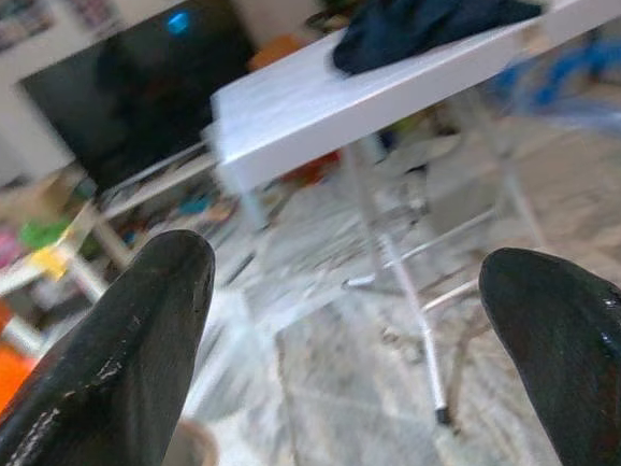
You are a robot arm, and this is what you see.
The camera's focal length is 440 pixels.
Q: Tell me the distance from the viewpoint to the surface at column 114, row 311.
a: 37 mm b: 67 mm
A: b: 67 mm
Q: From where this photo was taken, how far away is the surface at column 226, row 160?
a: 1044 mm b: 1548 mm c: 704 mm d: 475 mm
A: d: 475 mm
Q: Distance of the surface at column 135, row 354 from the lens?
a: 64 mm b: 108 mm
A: a: 64 mm
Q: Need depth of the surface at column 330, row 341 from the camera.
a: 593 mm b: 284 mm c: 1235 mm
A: c: 1235 mm
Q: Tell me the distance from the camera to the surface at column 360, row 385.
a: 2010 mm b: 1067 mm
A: b: 1067 mm
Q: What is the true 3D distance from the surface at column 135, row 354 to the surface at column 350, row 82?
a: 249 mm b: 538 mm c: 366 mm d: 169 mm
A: b: 538 mm
